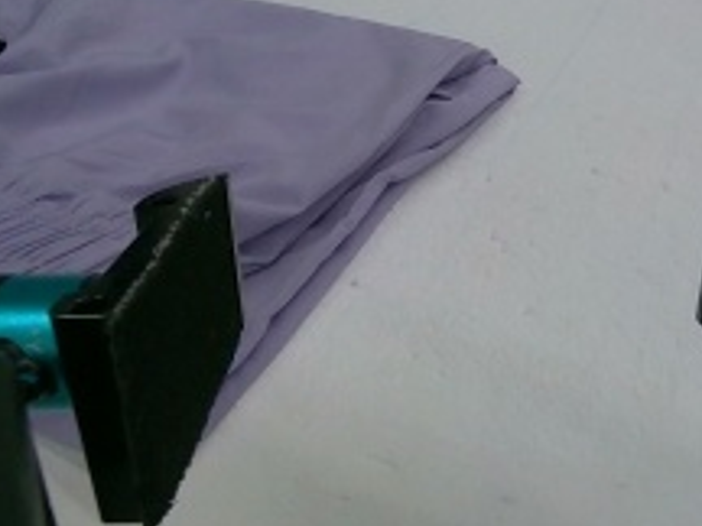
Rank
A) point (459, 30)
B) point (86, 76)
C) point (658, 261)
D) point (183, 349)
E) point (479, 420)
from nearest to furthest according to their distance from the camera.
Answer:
1. point (183, 349)
2. point (479, 420)
3. point (658, 261)
4. point (86, 76)
5. point (459, 30)

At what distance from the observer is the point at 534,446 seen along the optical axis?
0.175m

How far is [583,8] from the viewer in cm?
31.9

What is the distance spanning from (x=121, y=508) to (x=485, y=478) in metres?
0.109

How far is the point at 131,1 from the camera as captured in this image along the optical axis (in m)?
0.324

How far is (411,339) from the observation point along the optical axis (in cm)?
20.2

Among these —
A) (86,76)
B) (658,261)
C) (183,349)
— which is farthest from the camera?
(86,76)

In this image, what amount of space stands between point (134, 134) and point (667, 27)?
230 millimetres

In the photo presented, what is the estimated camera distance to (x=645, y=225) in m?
0.223

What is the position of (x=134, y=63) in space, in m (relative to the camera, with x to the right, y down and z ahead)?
(-0.085, -0.080, 0.289)

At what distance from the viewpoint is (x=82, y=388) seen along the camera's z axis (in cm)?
7.8

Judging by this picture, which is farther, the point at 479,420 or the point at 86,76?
the point at 86,76

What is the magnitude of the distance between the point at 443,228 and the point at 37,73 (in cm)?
16.5

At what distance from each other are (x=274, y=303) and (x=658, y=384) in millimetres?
111

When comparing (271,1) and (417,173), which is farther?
(271,1)

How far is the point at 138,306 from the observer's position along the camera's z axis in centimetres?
8.1

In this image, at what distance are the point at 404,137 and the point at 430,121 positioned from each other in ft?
0.042

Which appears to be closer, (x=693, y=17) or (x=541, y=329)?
(x=541, y=329)

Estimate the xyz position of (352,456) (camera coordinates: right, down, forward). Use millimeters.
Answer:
(1, 49, 179)

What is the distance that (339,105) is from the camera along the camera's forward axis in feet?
0.836

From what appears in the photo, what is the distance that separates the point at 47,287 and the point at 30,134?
19.3 cm

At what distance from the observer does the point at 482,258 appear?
22.0 cm

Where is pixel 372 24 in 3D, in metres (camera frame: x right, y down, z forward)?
(0.009, -0.099, 0.292)
